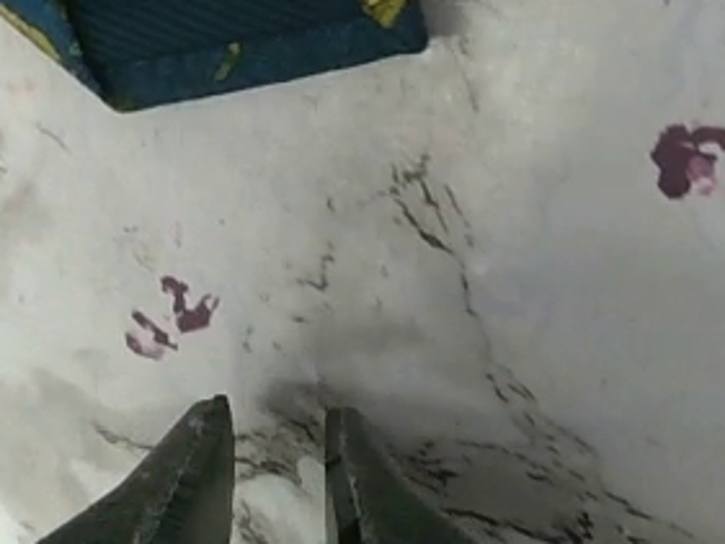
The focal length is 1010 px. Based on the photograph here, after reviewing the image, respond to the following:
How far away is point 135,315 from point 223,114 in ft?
0.133

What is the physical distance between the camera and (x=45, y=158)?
0.161 metres

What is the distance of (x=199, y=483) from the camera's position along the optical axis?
0.124 m

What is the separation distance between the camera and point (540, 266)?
5.06 inches

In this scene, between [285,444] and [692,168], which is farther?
[285,444]

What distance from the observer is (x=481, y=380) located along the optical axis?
0.139 m

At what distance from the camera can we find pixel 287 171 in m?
0.141

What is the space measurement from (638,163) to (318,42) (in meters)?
0.042

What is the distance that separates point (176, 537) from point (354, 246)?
49mm

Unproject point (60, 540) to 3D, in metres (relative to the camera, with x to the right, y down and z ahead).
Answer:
(-0.028, 0.025, 0.092)

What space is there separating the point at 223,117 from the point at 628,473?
7.3 centimetres

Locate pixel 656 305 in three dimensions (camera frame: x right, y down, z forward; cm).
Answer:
(3.5, 0.4, 12.3)

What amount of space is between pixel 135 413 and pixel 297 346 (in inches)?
1.54

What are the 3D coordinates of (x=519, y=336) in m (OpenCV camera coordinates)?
(0.020, 0.008, 0.133)

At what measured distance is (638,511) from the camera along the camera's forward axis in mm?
134

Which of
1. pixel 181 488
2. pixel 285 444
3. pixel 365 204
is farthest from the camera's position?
pixel 285 444

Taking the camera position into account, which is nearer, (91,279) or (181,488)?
(181,488)

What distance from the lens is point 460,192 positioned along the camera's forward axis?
0.426ft

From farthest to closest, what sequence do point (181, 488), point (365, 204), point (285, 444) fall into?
point (285, 444) → point (365, 204) → point (181, 488)

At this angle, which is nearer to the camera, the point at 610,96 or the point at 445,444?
the point at 610,96

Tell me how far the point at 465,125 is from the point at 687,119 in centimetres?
2.6

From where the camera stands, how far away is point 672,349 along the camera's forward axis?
4.90 inches

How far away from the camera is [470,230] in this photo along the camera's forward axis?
0.431 ft
